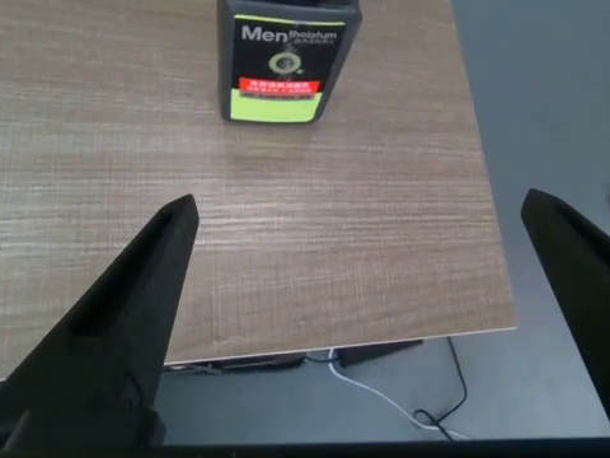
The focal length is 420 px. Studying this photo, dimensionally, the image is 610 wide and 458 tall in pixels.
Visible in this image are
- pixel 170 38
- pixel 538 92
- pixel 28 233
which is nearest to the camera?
pixel 28 233

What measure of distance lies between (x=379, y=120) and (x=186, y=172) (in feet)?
0.460

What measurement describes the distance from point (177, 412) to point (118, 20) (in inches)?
31.09

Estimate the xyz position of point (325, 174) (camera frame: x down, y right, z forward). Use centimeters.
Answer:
(-3.6, 1.4, 27.7)

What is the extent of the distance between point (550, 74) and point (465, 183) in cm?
132.4

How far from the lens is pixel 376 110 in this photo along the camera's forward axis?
0.300m

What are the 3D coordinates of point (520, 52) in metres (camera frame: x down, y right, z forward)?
(-0.582, 0.711, 1.322)

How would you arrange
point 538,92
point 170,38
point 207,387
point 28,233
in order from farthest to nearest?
point 538,92 > point 207,387 > point 170,38 > point 28,233

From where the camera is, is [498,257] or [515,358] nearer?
[498,257]

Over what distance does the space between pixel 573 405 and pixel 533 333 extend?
198mm

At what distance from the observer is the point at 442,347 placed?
0.998 m

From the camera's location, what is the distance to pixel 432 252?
275 mm

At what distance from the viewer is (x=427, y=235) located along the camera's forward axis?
10.95 inches

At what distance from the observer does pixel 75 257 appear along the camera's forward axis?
23.1cm

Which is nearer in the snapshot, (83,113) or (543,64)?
(83,113)

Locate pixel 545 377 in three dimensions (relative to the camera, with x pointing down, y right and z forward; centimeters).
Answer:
(37.8, 61.5, 102.3)

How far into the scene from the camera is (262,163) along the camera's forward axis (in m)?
0.270

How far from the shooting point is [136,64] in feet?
0.894

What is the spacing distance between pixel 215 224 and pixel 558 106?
1.400m

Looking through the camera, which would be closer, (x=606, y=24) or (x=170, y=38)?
(x=170, y=38)

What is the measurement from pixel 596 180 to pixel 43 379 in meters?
1.499

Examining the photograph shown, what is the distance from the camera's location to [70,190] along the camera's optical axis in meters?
0.241

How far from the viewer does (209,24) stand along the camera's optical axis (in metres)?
0.294
